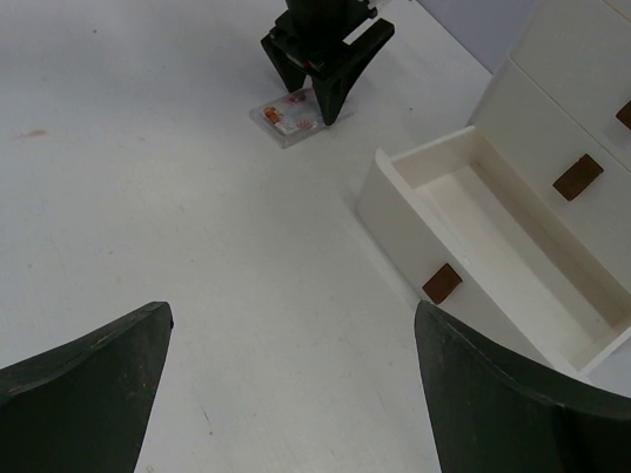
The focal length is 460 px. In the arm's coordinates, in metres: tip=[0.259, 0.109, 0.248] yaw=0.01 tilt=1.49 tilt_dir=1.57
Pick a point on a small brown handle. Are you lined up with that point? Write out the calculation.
Small brown handle: at (576, 180)
Spot straight below the gripper: (243, 461)
Offset right in the picture ≈ 0.249 m
Offset up in the picture ≈ 0.208 m
Picture right, in the arm's axes = (cos(yaw), sin(yaw)) = (cos(0.01), sin(0.01)) = (1.000, 0.010)
Picture up, in the arm's axes = (-sin(yaw), cos(yaw)) = (-0.010, 1.000)
Move = offset right × picture right + offset up × picture up = 0.249 × (1.000, 0.010) + 0.208 × (-0.010, 1.000) = (0.247, 0.210) m
Target = tip + move = (0.259, 0.109) + (0.247, 0.210) = (0.506, 0.319) m
Length of the move = √(0.247² + 0.210²) = 0.324 m
Lined up (within 0.02 m)? 0.324 ≥ 0.02, so no
